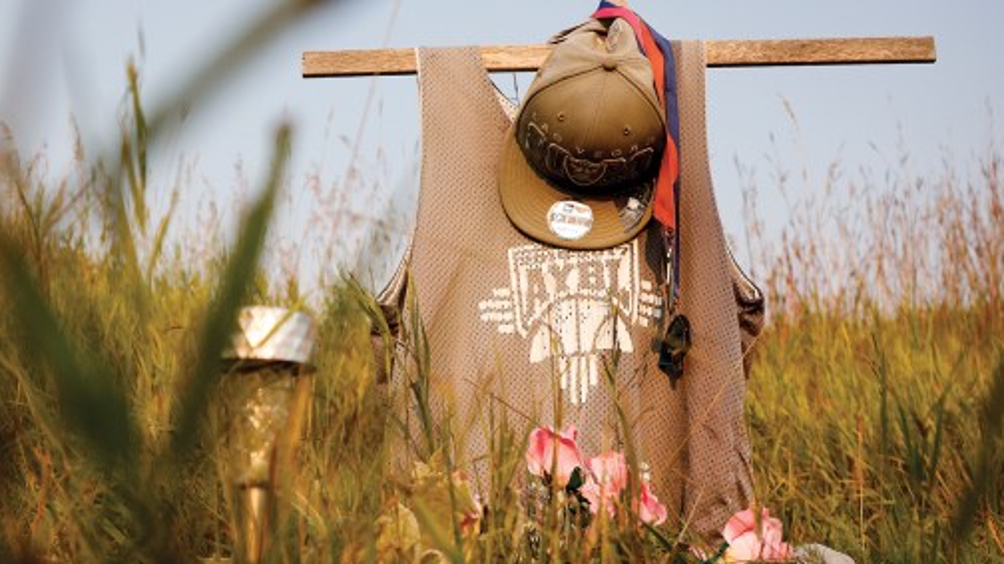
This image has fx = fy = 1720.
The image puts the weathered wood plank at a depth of 2.21 m.
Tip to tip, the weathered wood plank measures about 0.81 m.
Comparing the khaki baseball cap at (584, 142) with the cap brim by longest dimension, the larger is the khaki baseball cap.
